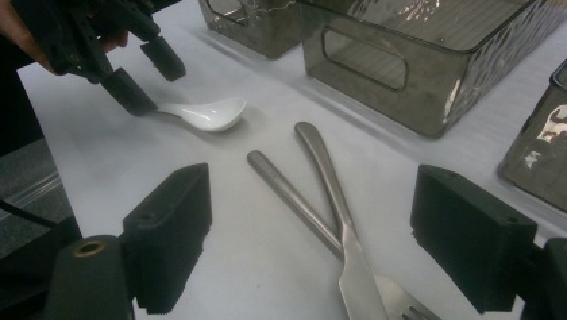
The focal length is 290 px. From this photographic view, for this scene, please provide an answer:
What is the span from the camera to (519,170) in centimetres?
18.4

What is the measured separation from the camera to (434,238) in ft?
0.293

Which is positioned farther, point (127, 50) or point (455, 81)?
point (127, 50)

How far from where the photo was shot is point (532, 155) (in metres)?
0.172

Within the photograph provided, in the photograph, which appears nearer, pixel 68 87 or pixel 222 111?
pixel 222 111

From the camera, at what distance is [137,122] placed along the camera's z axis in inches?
11.71

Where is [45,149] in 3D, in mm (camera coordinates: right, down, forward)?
(-1068, -49, 1310)

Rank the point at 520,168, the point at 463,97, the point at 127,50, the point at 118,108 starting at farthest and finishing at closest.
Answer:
the point at 127,50
the point at 118,108
the point at 463,97
the point at 520,168

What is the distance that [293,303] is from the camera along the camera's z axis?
0.168 meters

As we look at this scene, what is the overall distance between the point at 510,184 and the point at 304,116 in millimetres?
162

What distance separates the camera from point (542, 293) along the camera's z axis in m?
0.061

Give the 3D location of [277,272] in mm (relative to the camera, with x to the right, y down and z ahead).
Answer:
(-4, 69, 181)

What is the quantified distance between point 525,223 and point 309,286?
5.10 inches

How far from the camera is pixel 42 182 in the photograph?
118.3 centimetres

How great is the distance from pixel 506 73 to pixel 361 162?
0.162 meters

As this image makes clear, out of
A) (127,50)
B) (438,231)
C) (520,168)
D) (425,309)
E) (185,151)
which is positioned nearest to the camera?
(438,231)

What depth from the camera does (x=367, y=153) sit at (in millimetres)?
230

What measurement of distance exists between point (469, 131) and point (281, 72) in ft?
0.616

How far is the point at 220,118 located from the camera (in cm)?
27.2

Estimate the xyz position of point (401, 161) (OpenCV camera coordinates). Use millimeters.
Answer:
(89, 1, 221)

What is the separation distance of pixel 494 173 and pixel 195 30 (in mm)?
392

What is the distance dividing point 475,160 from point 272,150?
154 millimetres

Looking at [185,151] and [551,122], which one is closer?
[551,122]
